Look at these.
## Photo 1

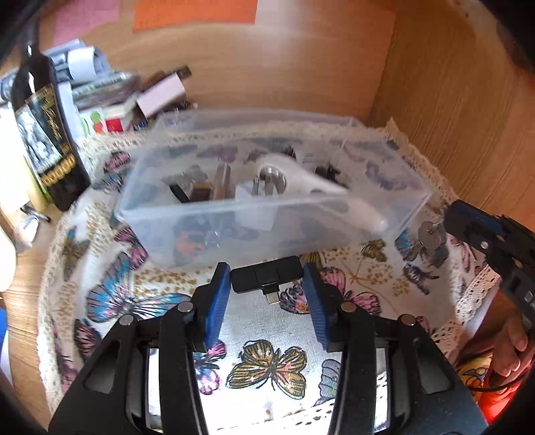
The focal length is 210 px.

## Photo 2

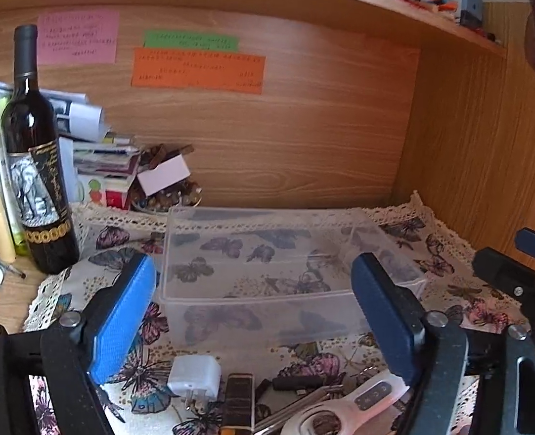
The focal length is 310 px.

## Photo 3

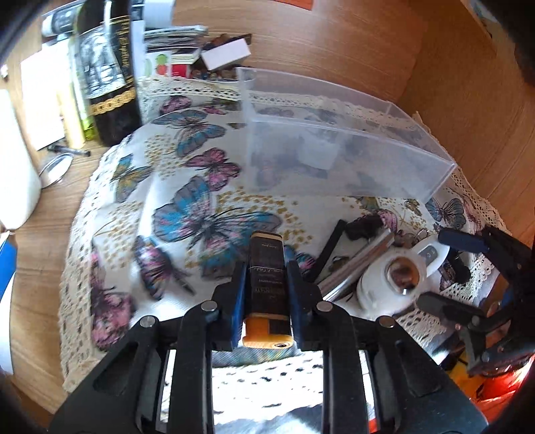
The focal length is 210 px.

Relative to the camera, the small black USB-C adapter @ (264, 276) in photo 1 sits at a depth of 11.4 cm.
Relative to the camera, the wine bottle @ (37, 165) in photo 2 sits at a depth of 24.3 cm.
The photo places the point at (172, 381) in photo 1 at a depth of 3.9 cm.
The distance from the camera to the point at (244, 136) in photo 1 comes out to 30.8 cm.
